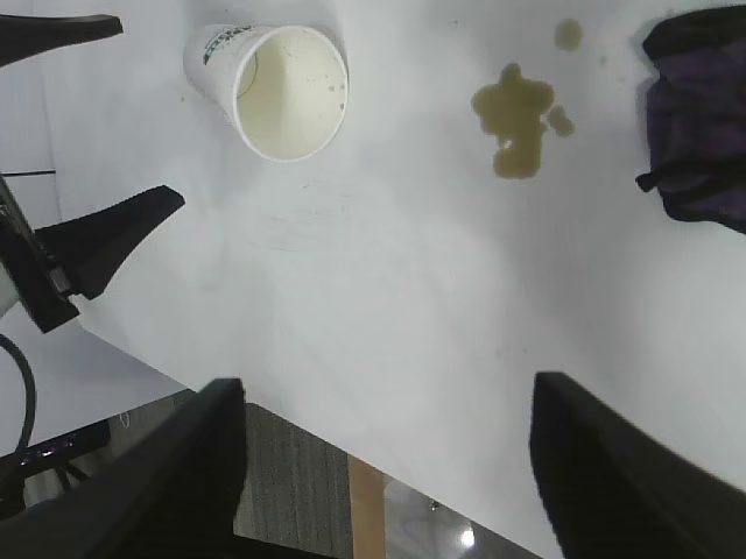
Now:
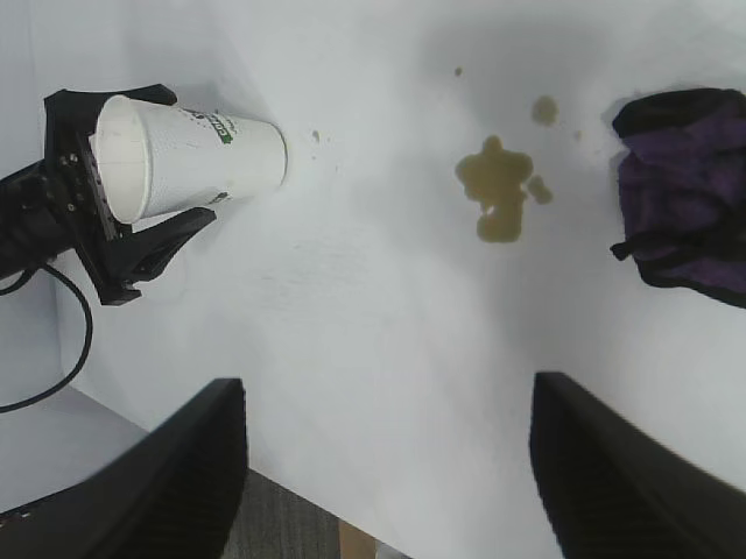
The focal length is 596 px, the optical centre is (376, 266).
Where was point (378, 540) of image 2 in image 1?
[387, 475]
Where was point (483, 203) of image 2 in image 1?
[499, 136]
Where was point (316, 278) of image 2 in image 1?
[326, 218]
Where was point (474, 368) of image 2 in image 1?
[487, 307]
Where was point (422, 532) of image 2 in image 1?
[432, 468]
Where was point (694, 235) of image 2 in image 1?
[725, 164]
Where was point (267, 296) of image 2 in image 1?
[276, 237]
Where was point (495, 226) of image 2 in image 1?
[512, 161]
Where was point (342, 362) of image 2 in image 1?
[352, 303]
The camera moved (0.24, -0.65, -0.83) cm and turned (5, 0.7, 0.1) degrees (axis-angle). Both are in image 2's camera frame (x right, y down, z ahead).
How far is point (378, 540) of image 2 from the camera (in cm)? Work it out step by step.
Same point in image 1: (387, 475)
Lens distortion: small
Corrected for the turn = (387, 475) rotated by (-5, -0.7, -0.1) degrees = (380, 535)
Parallax in y = 535 - 540 = -5 px, too small to triangulate
Estimated depth ~ 44.2 cm
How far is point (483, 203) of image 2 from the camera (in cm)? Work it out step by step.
Same point in image 1: (499, 136)
Lens distortion: small
Corrected for the turn = (499, 136) rotated by (-5, -0.7, -0.1) degrees = (489, 190)
Parallax in y = 190 - 203 = -13 px
Pixels from centre = 190 - 266 = -76 px
Depth = (focal length * move down - pixels from centre * move ahead) / parallax = (596 * (-0.65) - (-76) * (-0.83)) / (-13) = (-387.4 - 63.08) / (-13) = -450.48 / (-13) = 34.7 cm
